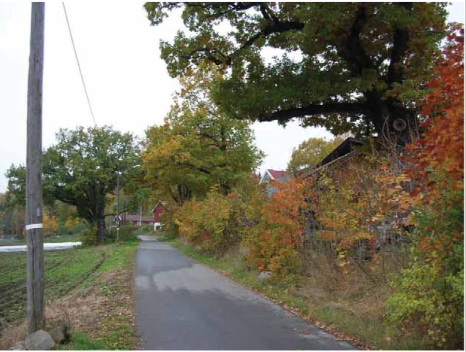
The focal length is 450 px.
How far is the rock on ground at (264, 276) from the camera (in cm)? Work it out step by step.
Opposite edges: (257, 275), (271, 275)
True span ≈ 35.9 cm
Span in the image = 271 − 257 = 14 px
Distance = focal length × true span / span in the image = 450 × 35.9 / 14 = 1153.9 cm
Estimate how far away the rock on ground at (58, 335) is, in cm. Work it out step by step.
Opposite edges: (58, 326), (58, 344)
True span ≈ 26.5 cm
Span in the image = 344 − 326 = 18 px
Distance = focal length × true span / span in the image = 450 × 26.5 / 18 = 662.5 cm
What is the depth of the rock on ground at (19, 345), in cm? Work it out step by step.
Opposite edges: (9, 349), (26, 349)
True span ≈ 25.8 cm
Span in the image = 26 − 9 = 17 px
Distance = focal length × true span / span in the image = 450 × 25.8 / 17 = 682.9 cm
